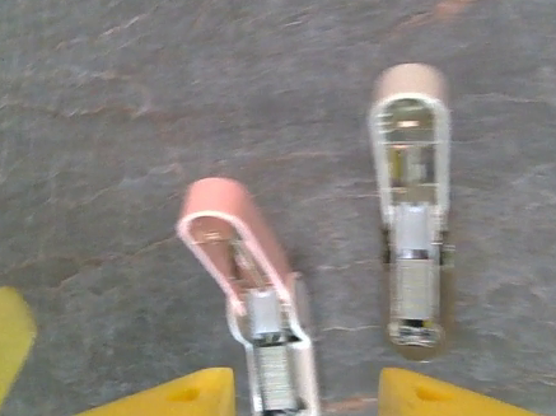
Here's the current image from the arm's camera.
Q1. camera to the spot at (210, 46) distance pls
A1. 25.3 cm

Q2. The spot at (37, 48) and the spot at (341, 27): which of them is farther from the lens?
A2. The spot at (37, 48)

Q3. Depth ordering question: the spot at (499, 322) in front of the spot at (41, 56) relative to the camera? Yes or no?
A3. Yes

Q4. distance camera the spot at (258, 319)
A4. 20.3 cm

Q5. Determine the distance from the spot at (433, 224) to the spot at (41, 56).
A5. 23.8 cm

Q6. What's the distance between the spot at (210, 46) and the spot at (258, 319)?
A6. 13.9 cm

